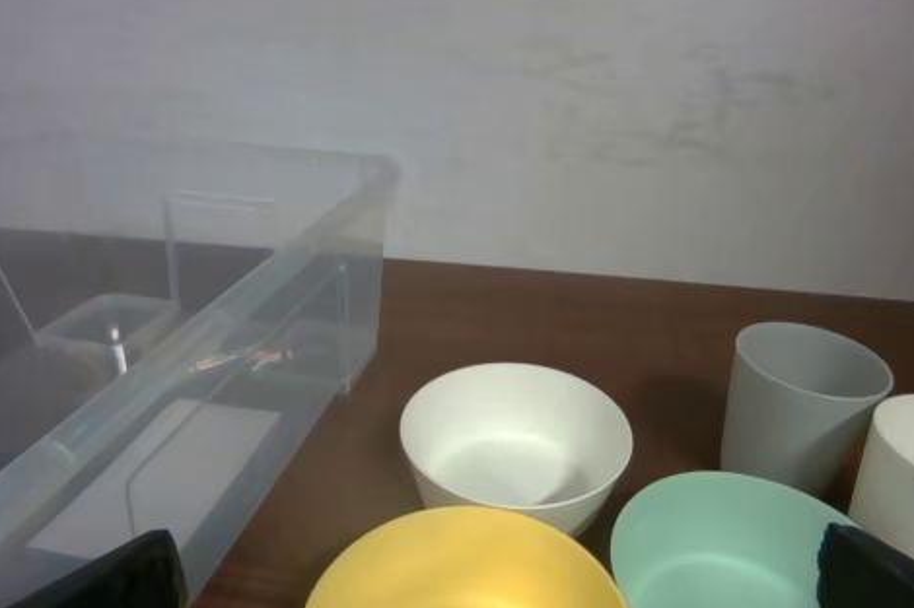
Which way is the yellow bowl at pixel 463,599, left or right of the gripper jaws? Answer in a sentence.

Relative to the gripper, the yellow bowl at pixel 463,599 is on the left.

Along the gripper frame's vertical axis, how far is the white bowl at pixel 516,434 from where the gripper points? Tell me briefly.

It's 14.2cm down in the gripper's frame.

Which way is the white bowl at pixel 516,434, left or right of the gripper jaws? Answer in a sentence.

Relative to the gripper, the white bowl at pixel 516,434 is on the right.

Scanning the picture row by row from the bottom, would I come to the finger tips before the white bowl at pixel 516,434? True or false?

True.

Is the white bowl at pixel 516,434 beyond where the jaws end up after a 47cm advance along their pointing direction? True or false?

False.

